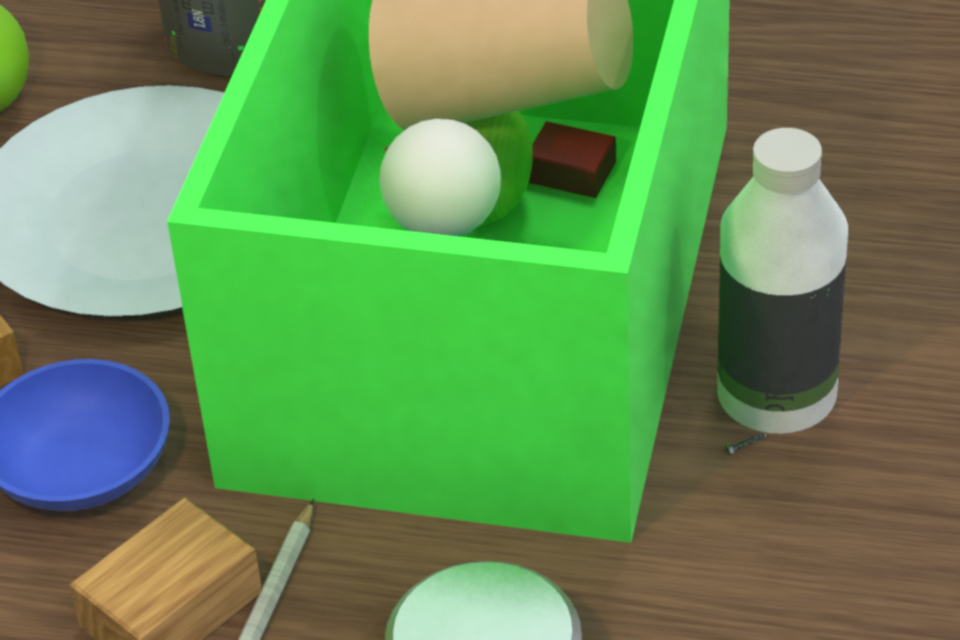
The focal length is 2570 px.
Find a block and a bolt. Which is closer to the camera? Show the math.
Block: at (572, 159), depth ~ 134.5 cm
Bolt: at (743, 443), depth ~ 122.0 cm
Comparison: 122.0 < 134.5
Closer: bolt
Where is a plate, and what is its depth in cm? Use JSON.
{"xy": [100, 199], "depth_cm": 136.9}
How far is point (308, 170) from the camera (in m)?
1.281
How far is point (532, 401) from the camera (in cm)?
113.2
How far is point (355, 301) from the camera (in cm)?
111.2
